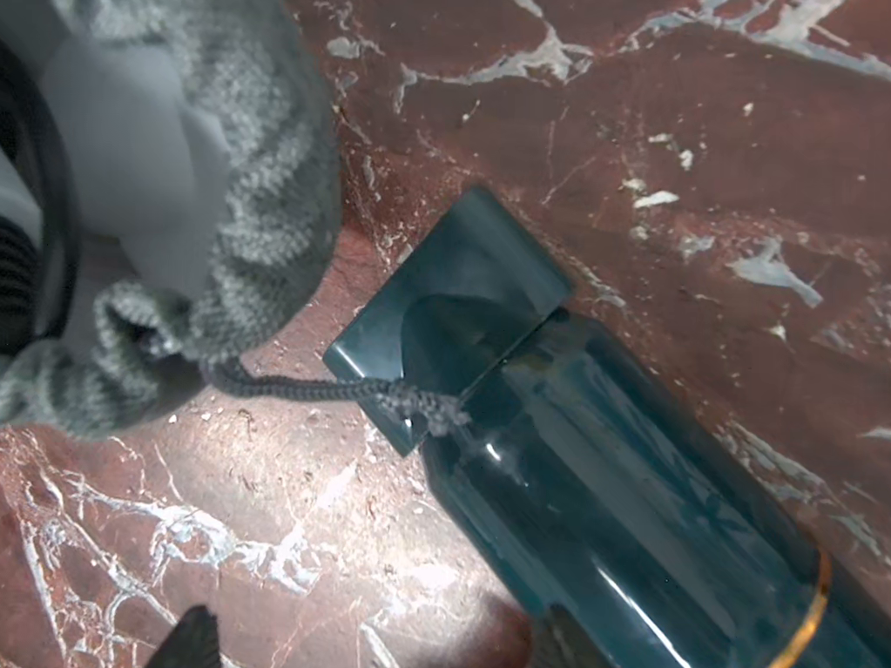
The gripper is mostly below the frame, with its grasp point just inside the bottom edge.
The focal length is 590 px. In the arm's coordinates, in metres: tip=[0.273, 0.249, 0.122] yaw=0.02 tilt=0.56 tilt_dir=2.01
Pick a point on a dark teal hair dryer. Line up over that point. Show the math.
Dark teal hair dryer: at (635, 510)
Where the gripper would land: (435, 515)
Gap right in the image: about 0.047 m
Gap up in the image: about 0.009 m
Image right, in the arm's axes = (cos(yaw), sin(yaw)) = (cos(0.02), sin(0.02)) = (1.000, 0.020)
Image up, in the arm's axes = (-sin(yaw), cos(yaw)) = (-0.020, 1.000)
Move = gap right * image right + gap up * image up = 0.047 * (1.000, 0.020) + 0.009 * (-0.020, 1.000) = (0.047, 0.010) m
Goal = tip + move = (0.273, 0.249) + (0.047, 0.010) = (0.320, 0.259) m
Distance to move = sqrt(0.047^2 + 0.010^2) = 0.048 m
Lined up to begin with (within 0.02 m)? 0.048 >= 0.02, so no
